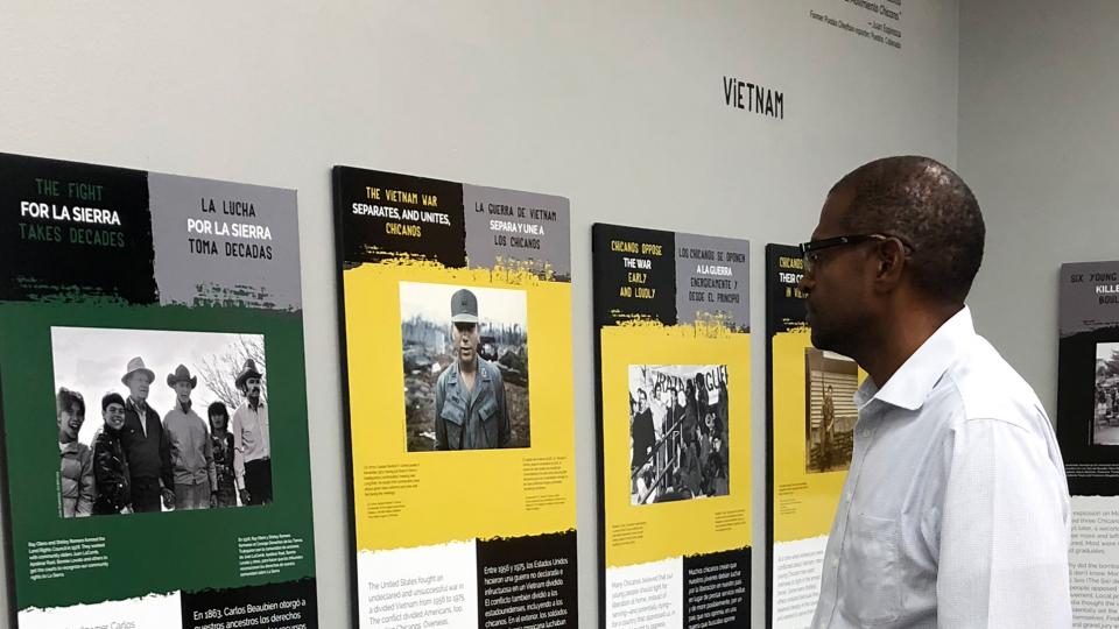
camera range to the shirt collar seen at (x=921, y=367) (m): 1.19
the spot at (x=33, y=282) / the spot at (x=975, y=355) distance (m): 0.93
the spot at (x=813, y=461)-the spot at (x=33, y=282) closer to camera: spot at (x=33, y=282)
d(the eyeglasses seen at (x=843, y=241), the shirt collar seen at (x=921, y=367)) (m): 0.16
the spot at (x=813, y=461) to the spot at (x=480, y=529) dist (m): 0.68
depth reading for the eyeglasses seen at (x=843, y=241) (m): 1.25
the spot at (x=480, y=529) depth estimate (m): 1.40
